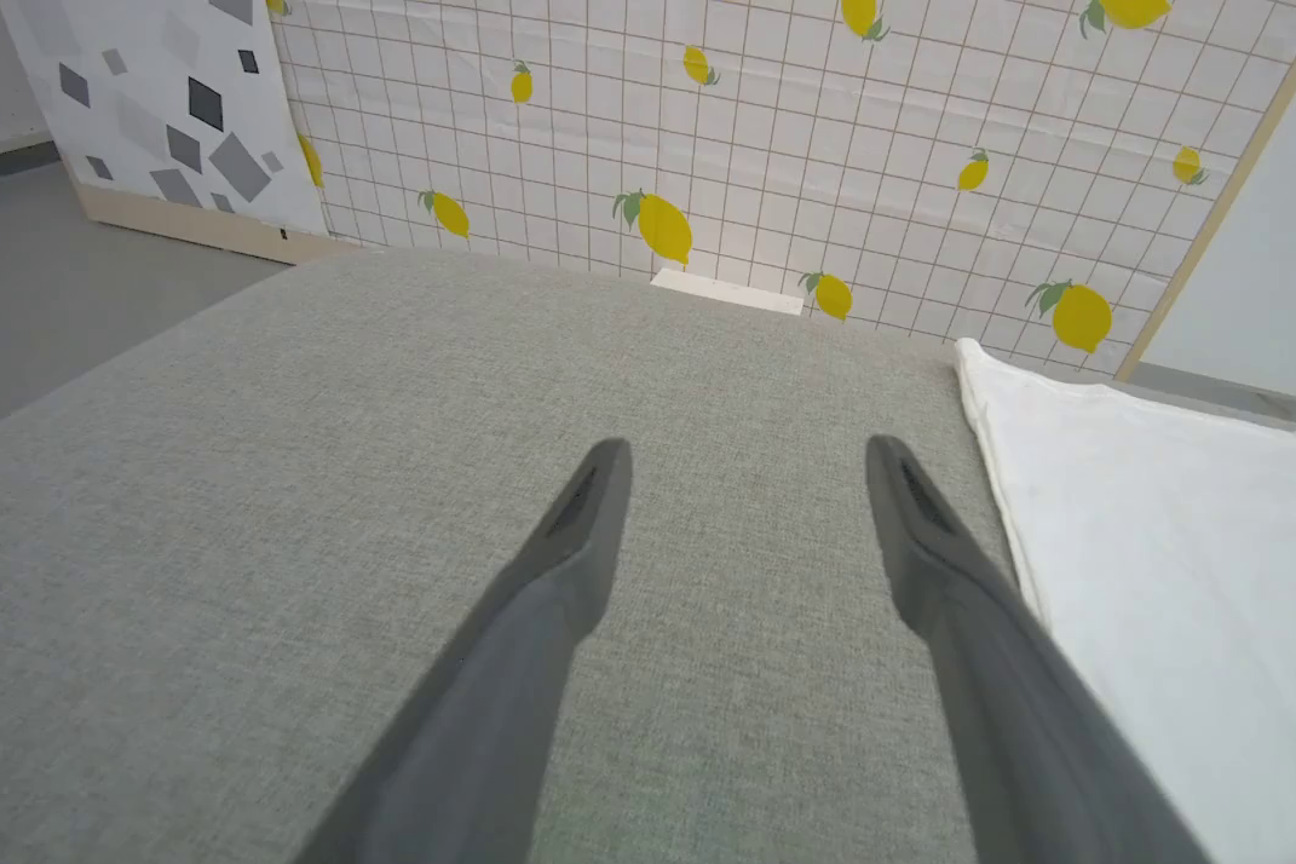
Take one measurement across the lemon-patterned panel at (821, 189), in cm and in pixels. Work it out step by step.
Physical span: about 127.8 cm
Edge pixels: (326, 189), (1225, 189)
Apparent span = 1225 - 326 = 899 px
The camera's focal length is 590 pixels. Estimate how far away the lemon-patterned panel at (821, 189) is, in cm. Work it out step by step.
Distance = focal length * physical span / apparent span = 590 * 127.8 / 899 = 83.9 cm
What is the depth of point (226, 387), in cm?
25.3
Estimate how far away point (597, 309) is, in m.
0.343
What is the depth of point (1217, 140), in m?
0.662
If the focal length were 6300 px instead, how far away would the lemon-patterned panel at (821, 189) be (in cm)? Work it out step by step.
Distance = focal length * physical span / apparent span = 6300 * 127.8 / 899 = 895.6 cm
